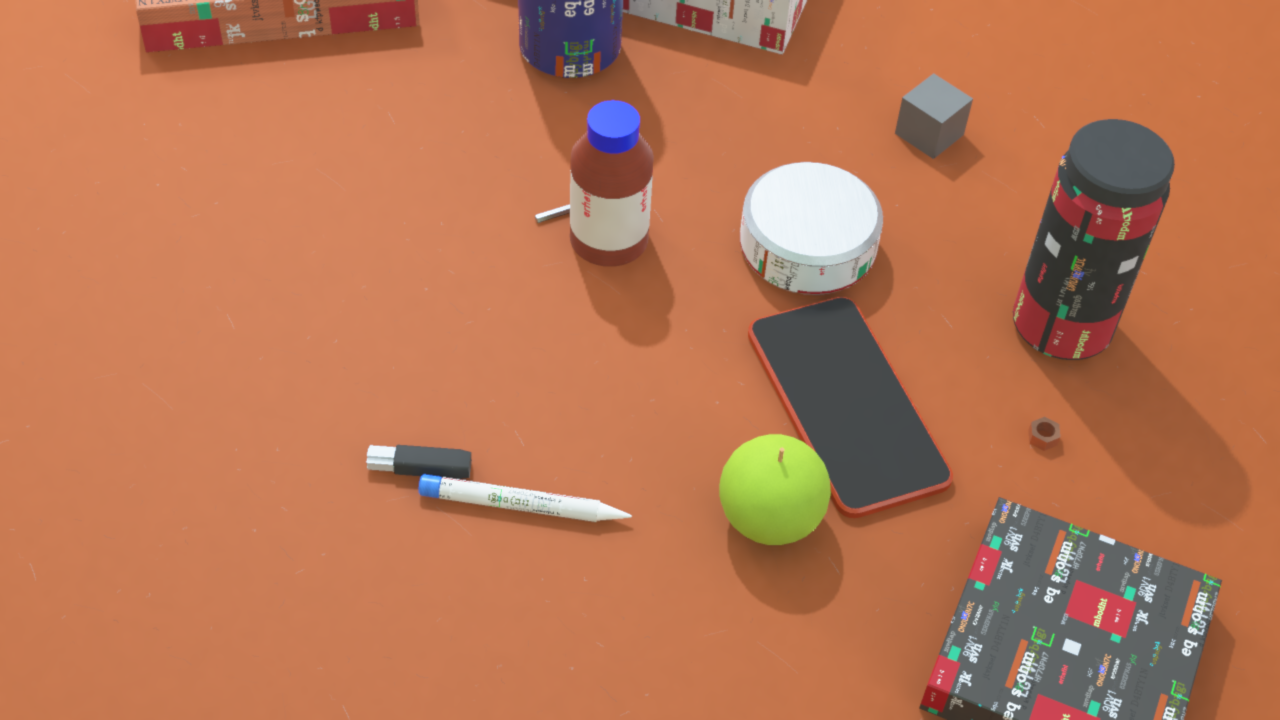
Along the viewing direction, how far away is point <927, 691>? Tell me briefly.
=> Approximately 90.6 cm.
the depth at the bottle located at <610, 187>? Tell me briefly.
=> Around 104.3 cm.
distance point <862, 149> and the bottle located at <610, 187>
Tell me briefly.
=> approx 20.9 cm
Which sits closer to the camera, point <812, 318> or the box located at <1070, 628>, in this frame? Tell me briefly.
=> Looks like the box located at <1070, 628>.
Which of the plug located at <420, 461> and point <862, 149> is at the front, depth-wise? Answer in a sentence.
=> It's the plug located at <420, 461>.
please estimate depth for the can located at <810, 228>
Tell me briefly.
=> Approximately 107.7 cm.
